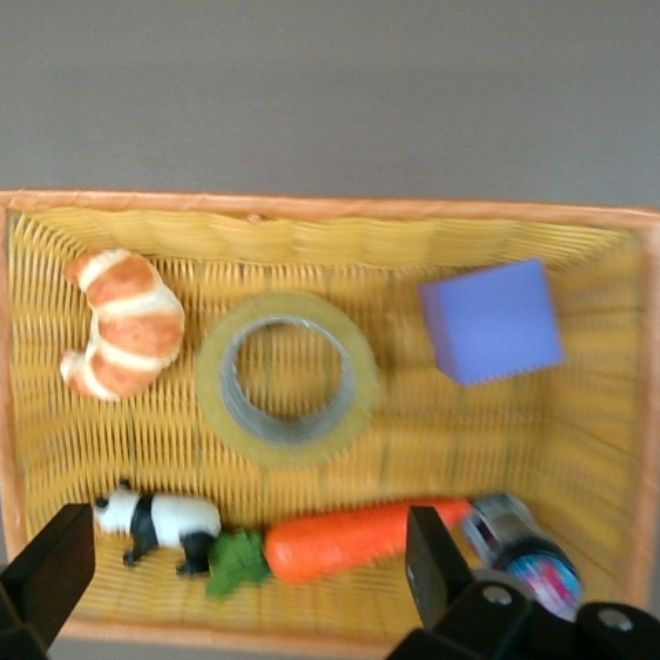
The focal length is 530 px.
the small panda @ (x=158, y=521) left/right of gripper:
Left.
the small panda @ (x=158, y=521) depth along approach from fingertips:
7.6 in.
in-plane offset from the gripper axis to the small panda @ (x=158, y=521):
3.0 in to the left, 3.2 in down.
